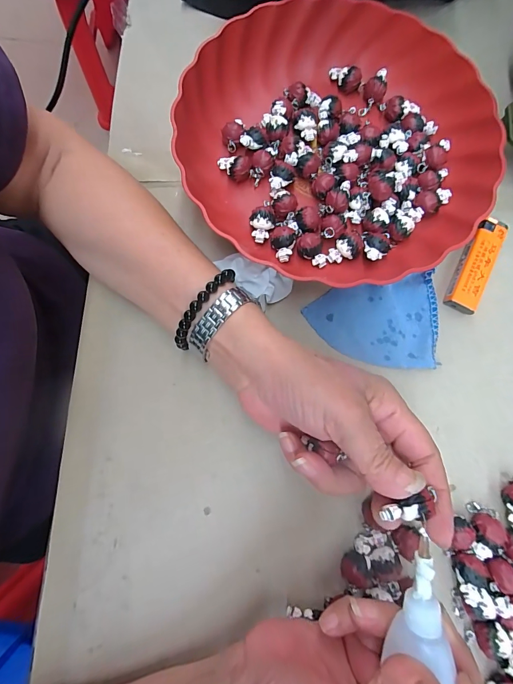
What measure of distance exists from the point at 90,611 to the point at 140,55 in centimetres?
46.7

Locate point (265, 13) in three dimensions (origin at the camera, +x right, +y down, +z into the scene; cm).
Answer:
(0.7, -27.4, 24.9)

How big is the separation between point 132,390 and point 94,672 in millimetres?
187

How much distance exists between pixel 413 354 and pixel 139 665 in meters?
0.289

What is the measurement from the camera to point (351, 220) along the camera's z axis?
274mm

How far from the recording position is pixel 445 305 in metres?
0.280

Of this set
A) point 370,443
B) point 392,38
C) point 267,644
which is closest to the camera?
point 370,443

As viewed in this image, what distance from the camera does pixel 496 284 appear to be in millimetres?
284

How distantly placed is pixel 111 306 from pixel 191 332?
3.24 inches

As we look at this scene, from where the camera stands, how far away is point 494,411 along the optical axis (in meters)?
0.282

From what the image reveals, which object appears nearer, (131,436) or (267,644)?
(267,644)

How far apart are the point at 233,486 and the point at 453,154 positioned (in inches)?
12.66

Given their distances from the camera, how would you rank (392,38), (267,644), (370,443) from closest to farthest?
(370,443) → (267,644) → (392,38)

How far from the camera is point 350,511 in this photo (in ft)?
0.895

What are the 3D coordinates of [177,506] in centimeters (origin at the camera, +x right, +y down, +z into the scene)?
(-5.9, 11.7, 26.9)

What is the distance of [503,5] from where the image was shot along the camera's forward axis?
1.016 ft

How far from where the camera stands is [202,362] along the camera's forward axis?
0.888 feet

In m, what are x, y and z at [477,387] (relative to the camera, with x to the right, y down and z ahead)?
(0.173, 0.032, 0.280)

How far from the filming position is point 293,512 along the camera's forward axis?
0.897 feet

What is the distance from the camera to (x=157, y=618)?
26.4 cm

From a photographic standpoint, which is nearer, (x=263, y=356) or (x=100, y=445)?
(x=263, y=356)

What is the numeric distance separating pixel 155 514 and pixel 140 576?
1.59 inches
